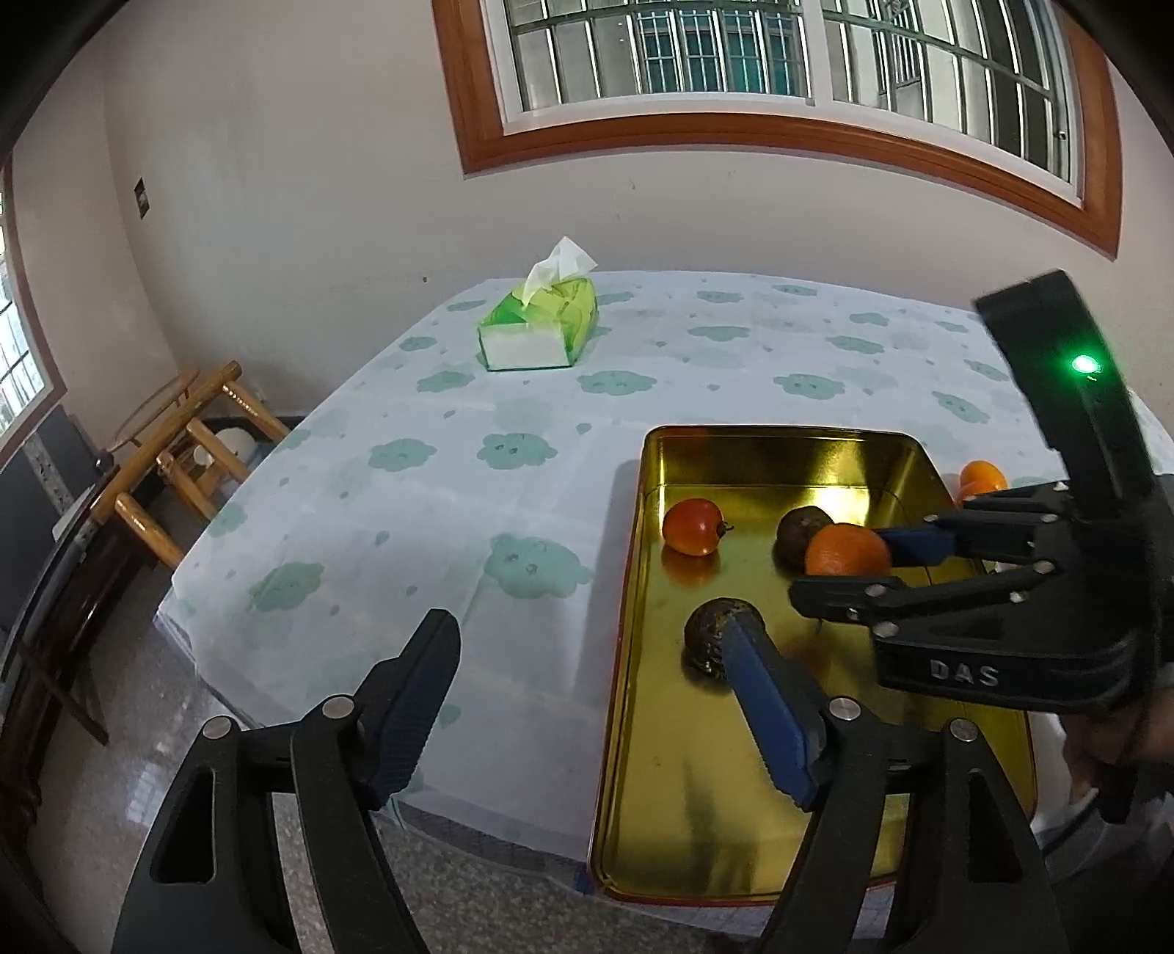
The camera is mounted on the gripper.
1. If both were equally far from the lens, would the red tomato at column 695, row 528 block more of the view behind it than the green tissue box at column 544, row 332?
no
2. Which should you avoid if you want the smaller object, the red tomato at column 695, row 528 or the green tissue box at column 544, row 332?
the green tissue box
